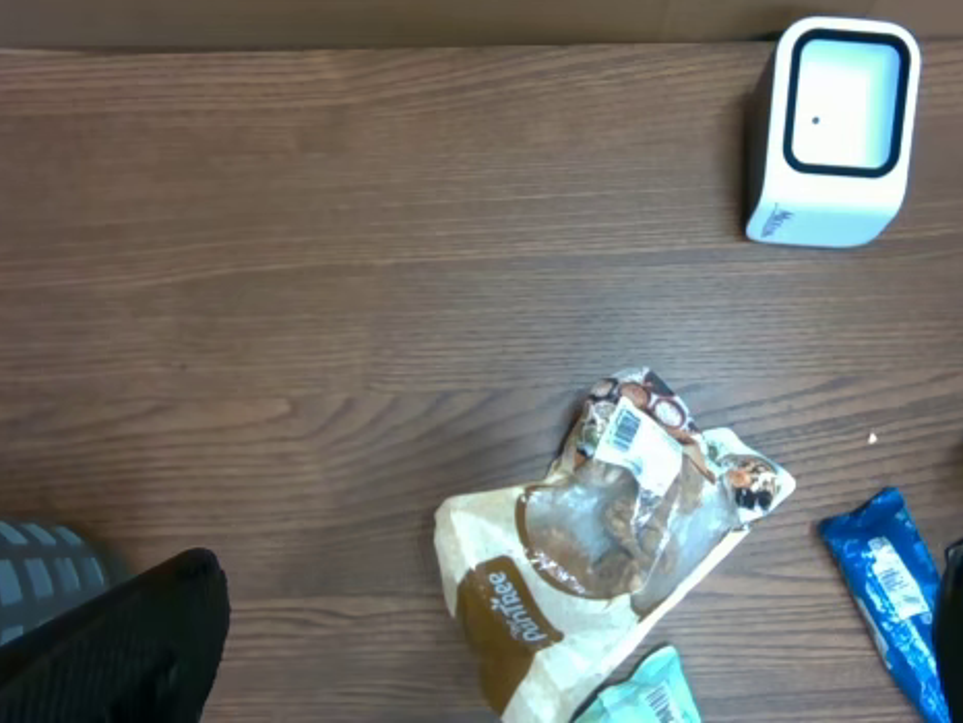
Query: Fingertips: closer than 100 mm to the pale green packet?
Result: Nope
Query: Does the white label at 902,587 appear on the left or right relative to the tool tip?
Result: right
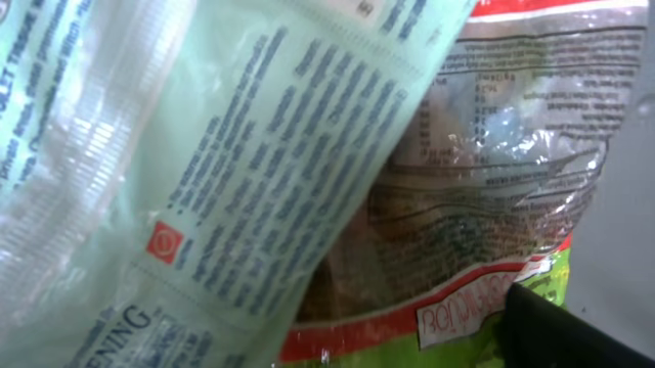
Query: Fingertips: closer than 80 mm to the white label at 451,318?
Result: Yep
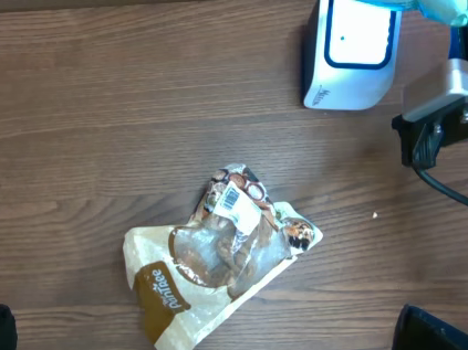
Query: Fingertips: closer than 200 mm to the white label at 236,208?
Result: Nope
